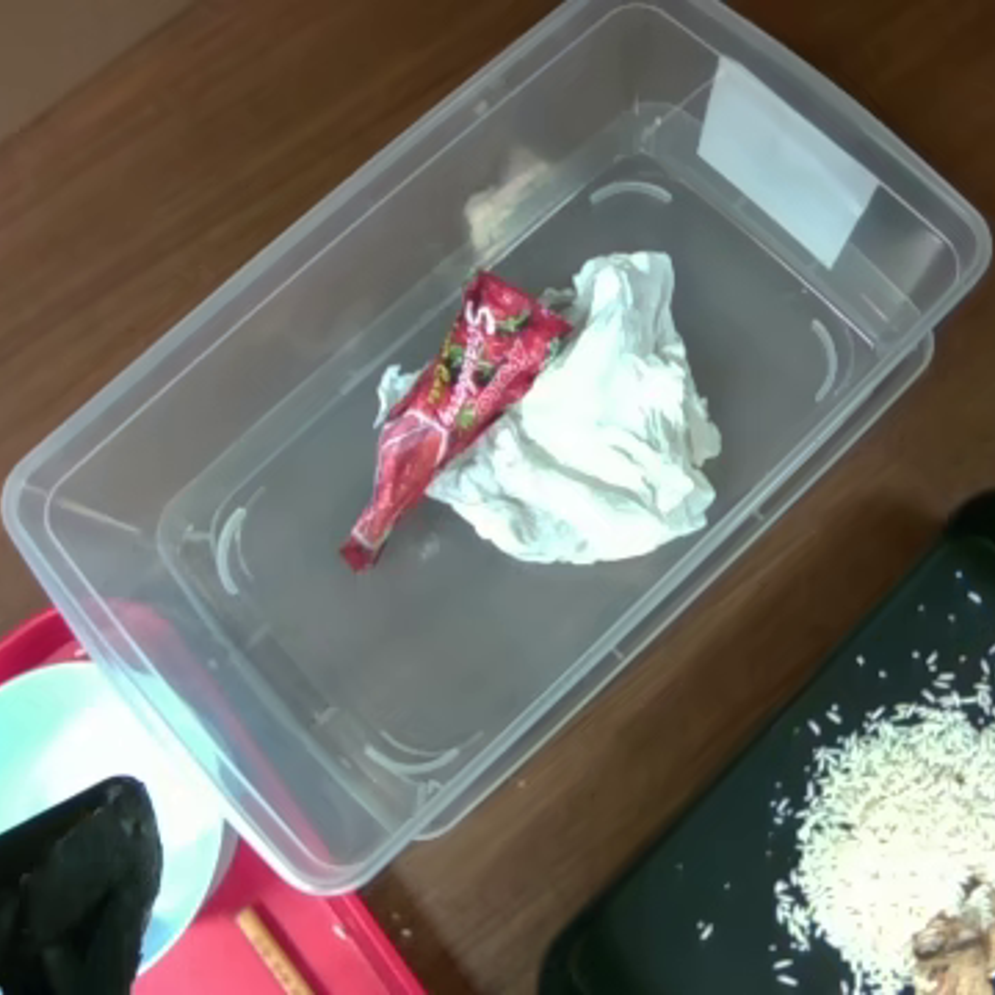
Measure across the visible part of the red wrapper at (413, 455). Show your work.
True span ≈ 13.4 cm
Edge pixels: (343, 553), (526, 297)
Span in pixels = sqrt((526 - 343)^2 + (553 - 297)^2) = 315 px
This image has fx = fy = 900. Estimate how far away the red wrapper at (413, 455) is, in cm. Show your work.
Depth = focal length * true span / span in pixels = 900 * 13.4 / 315 = 38.3 cm
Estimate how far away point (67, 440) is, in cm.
30.6
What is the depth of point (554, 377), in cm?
36.8
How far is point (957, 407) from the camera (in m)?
0.407
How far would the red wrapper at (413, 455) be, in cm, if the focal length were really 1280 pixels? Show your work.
Depth = focal length * true span / span in pixels = 1280 * 13.4 / 315 = 54.5 cm
